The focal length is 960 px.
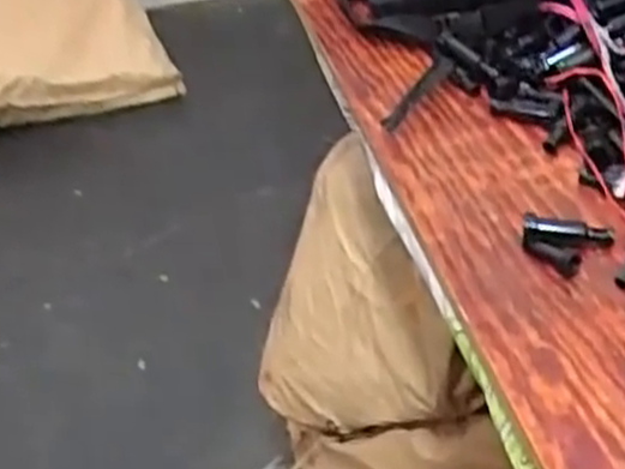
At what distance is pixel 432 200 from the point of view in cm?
78.6

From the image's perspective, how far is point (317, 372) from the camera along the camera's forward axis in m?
1.176

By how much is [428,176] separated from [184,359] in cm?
120.6

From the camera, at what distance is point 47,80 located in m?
2.806

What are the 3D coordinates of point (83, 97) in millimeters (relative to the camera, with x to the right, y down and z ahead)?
(-656, -395, 2819)

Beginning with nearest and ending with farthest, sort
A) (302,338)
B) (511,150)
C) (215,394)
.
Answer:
(511,150), (302,338), (215,394)

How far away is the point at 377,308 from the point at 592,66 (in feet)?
1.275

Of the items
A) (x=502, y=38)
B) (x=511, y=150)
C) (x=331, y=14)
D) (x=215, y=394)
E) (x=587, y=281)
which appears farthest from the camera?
(x=215, y=394)

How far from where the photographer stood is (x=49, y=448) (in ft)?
6.174

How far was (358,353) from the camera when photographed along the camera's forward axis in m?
1.070

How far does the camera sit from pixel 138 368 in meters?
1.915

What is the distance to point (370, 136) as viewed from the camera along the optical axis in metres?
0.865

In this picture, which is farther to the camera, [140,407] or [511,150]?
[140,407]

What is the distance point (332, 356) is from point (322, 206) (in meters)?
0.191

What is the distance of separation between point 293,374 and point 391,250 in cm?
27.3

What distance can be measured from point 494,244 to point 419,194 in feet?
0.312

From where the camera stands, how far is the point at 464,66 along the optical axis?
3.008ft

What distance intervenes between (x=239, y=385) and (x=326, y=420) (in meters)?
0.663

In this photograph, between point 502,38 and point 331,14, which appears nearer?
point 502,38

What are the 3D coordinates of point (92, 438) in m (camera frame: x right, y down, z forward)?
(-0.411, 0.383, 1.877)

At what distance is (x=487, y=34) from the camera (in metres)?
0.980

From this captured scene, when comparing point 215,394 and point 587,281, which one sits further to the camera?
point 215,394

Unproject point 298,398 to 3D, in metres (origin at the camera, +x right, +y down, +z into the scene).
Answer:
(-0.017, 0.209, 1.240)
